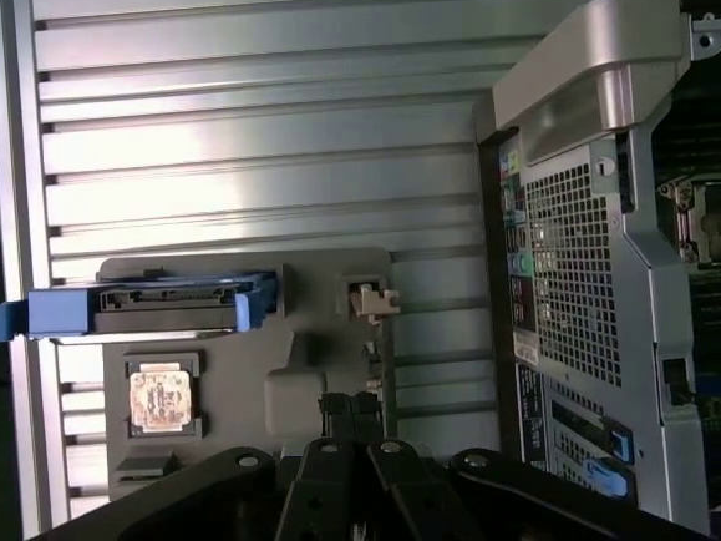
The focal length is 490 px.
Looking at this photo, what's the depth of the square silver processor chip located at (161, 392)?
34.8cm
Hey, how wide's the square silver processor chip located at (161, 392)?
4.4cm
